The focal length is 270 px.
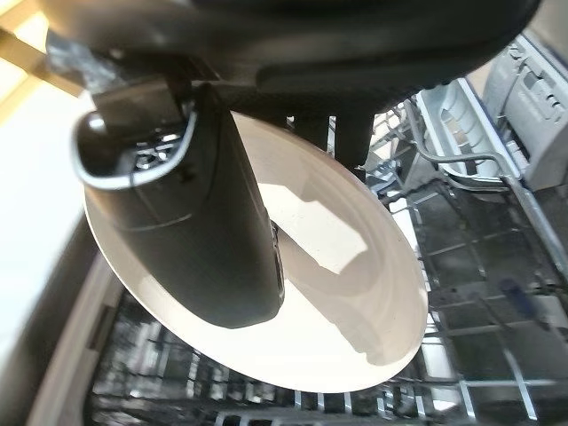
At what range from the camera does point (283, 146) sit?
0.098 metres

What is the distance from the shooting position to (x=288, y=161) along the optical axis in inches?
4.17

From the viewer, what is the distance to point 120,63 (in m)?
0.046

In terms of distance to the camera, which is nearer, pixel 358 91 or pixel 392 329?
pixel 358 91

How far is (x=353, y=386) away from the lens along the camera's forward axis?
0.561ft

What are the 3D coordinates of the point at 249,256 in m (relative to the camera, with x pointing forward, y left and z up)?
(0.071, 0.009, -0.009)

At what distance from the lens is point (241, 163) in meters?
0.062

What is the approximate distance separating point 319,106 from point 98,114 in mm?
53

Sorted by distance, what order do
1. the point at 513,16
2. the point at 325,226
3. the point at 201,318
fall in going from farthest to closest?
1. the point at 325,226
2. the point at 201,318
3. the point at 513,16

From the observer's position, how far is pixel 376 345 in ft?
0.511

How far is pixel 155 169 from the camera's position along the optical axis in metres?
0.048

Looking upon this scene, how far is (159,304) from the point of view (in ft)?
0.644

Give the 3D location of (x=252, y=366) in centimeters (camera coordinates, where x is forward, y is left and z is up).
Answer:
(20.7, 2.4, -11.2)

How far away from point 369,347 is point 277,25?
16.8cm

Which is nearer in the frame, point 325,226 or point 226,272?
point 226,272

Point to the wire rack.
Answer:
(479,292)

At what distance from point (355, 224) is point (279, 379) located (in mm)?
149

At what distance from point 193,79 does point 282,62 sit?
0.018 m
